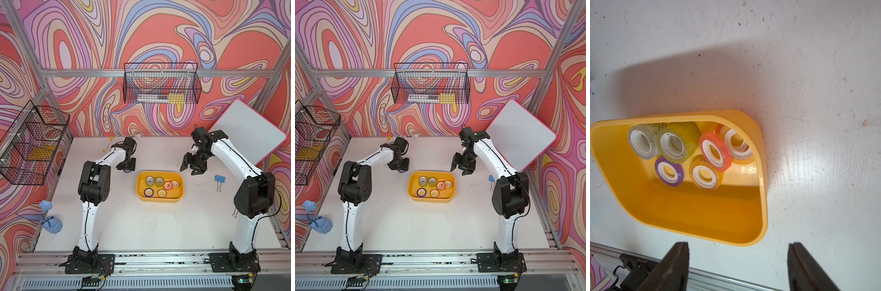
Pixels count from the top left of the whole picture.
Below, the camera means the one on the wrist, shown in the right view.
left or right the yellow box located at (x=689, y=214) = left
